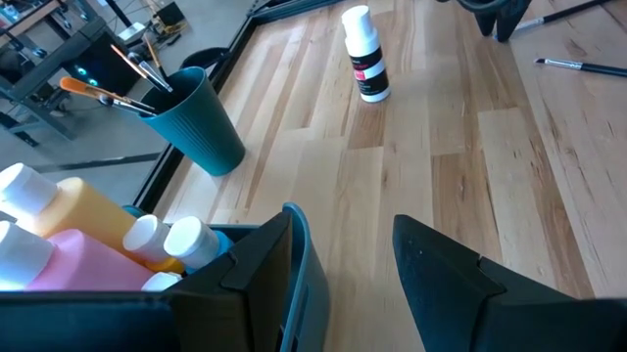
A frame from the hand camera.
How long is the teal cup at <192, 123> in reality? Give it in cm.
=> 10.2cm.
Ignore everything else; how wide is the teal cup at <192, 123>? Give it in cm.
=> 6.6cm.
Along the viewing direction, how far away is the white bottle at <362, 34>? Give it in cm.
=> 30.7cm.
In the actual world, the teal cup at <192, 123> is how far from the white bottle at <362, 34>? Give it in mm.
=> 189mm.
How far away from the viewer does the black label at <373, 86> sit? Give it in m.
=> 0.348m.
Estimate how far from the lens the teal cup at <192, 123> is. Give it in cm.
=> 31.4cm.
